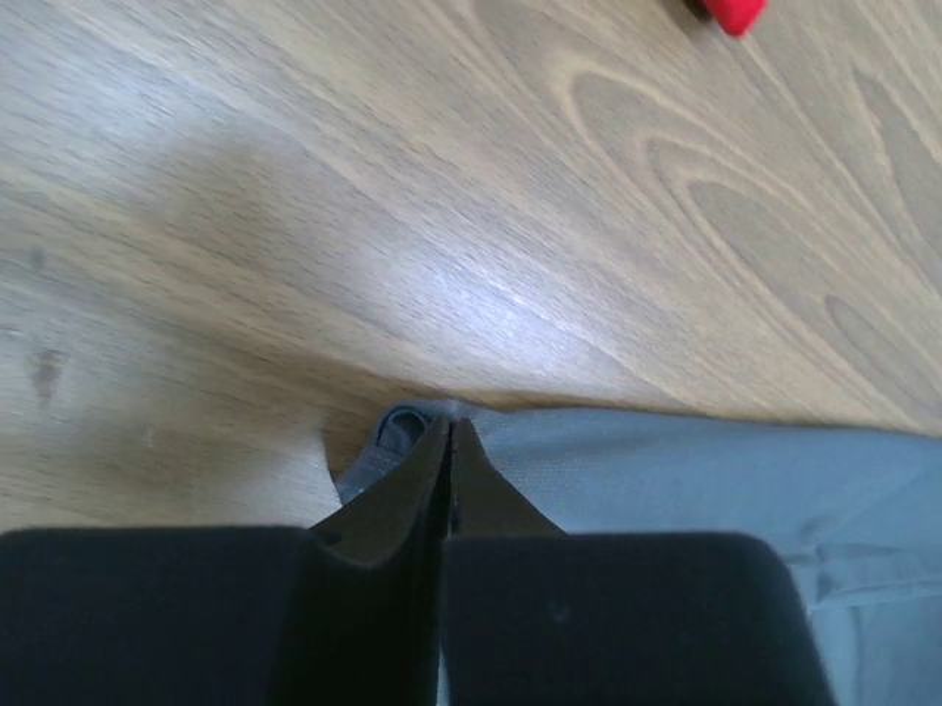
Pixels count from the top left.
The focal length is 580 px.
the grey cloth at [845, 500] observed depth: 0.277 m.
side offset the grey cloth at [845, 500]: 0.186 m to the right.
